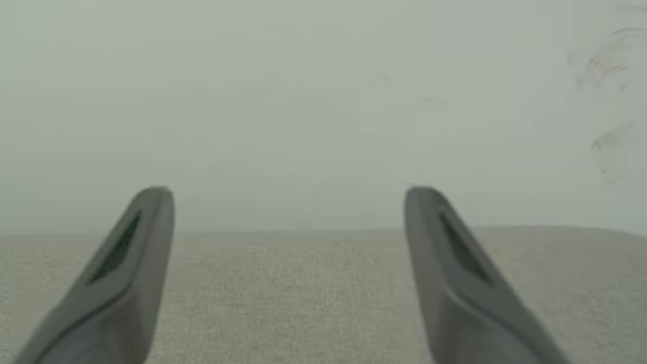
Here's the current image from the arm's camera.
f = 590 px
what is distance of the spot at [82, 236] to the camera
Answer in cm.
52.2 centimeters
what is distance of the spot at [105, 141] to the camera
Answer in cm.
66.3 centimeters
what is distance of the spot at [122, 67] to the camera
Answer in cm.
63.1 centimeters
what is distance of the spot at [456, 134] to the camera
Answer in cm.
68.1 centimeters
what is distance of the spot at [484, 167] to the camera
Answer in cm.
69.9 centimeters
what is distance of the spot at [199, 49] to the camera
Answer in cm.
62.8 centimeters
